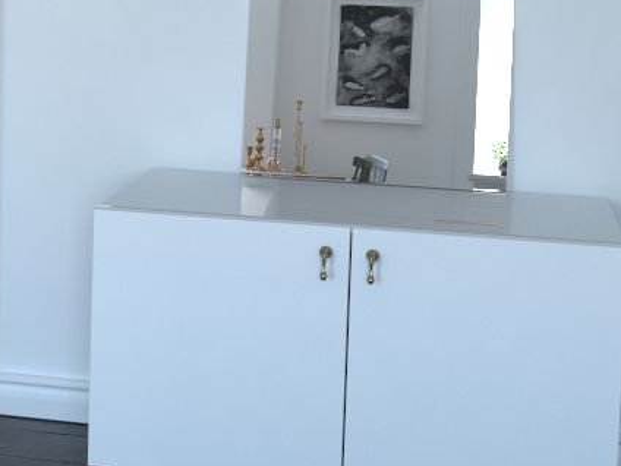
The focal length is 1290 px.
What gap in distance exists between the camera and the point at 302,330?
9.88ft

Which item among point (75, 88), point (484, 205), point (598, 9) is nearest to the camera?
point (598, 9)

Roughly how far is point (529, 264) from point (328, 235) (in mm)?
445

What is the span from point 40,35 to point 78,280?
69 cm

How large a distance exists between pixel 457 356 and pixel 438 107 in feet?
2.36

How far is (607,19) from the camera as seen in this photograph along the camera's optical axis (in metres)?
3.31

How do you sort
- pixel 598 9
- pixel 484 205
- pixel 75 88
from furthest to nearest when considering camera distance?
pixel 484 205 → pixel 75 88 → pixel 598 9

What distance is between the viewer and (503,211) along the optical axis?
864 cm

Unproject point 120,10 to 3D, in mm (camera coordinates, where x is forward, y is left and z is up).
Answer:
(3476, 519, 602)

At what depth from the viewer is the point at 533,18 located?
3335mm

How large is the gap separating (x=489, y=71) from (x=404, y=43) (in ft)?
0.76

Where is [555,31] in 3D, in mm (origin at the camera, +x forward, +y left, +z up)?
(3334, -636, 519)

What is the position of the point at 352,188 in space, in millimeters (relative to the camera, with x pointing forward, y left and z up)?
(8202, -262, 284)

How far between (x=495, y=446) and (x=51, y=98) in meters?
1.50

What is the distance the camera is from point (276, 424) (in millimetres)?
3069

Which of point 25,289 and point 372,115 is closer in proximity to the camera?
point 372,115

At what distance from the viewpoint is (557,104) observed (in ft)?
11.1

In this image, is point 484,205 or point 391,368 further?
point 484,205

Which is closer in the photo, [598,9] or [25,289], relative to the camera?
[598,9]

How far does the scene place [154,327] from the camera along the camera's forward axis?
3059mm

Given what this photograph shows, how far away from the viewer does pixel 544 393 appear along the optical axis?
2.97 m

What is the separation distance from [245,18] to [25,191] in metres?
0.80

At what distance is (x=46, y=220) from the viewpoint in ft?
11.9
